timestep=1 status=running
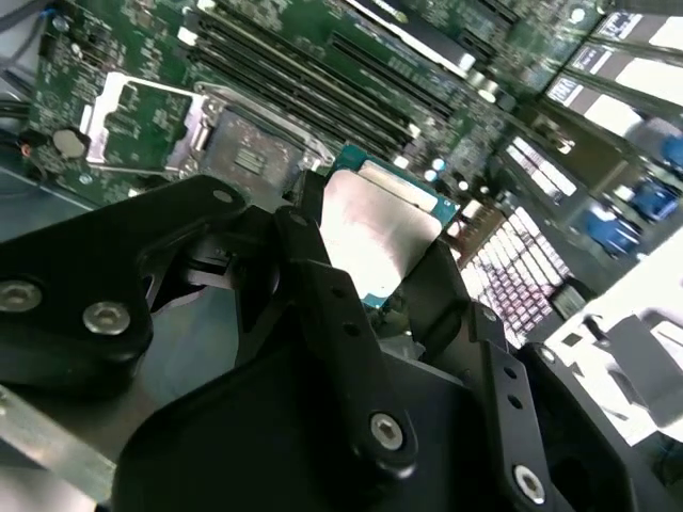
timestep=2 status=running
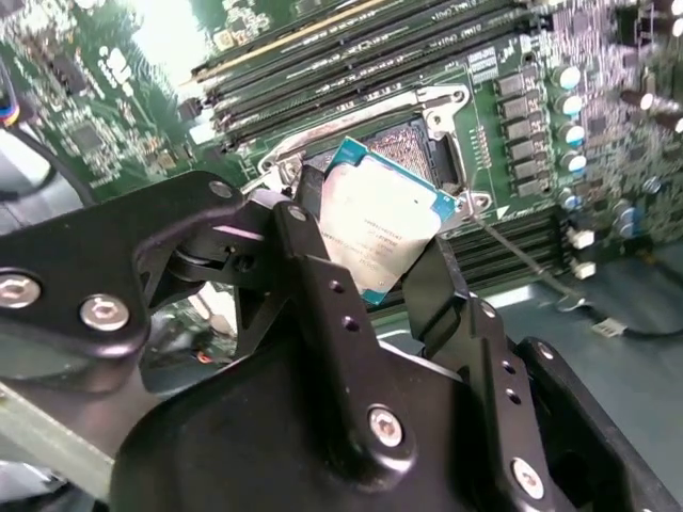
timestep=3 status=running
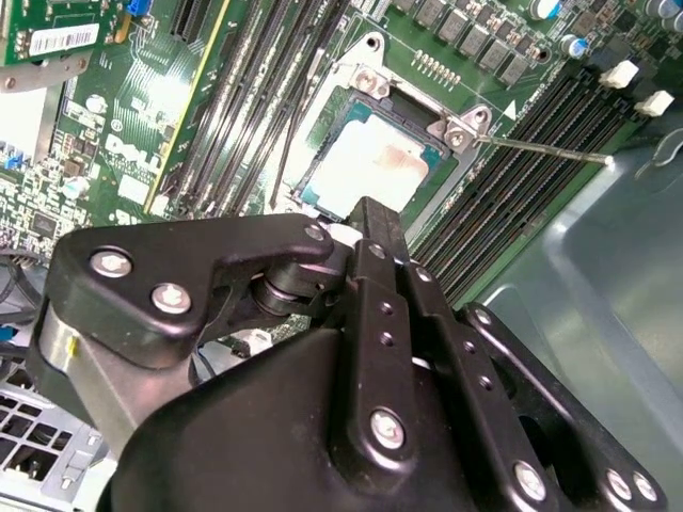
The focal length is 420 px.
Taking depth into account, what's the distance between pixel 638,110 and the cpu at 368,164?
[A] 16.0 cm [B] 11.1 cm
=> B
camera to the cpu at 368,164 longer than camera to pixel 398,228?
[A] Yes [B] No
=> A
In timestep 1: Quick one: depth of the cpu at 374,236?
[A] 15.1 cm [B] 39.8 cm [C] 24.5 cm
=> A
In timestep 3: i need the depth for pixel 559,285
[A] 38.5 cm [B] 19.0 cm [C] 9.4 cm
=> B
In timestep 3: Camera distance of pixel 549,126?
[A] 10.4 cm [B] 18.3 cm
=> B
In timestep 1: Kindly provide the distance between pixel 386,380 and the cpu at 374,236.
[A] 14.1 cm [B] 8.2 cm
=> B
